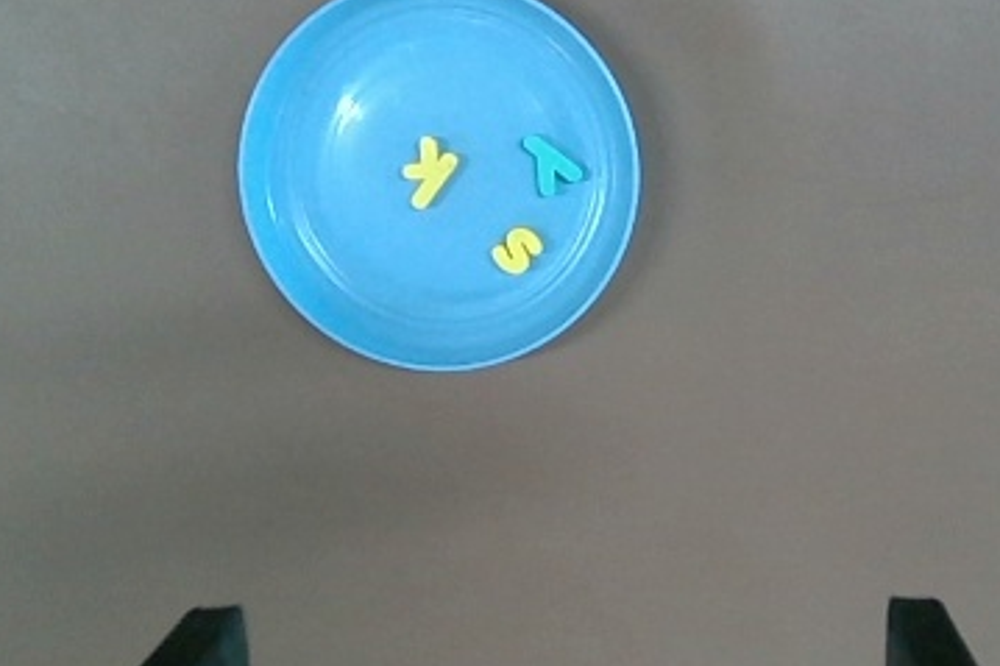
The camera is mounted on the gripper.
Measured against the claw, the blue plate at x=455, y=62 lies left.
Along the tool axis, the blue plate at x=455, y=62 sits beyond the tool tip by 39.0 cm.
Relative to where the jaws point in the wrist view, the blue plate at x=455, y=62 is 10.5 cm up.
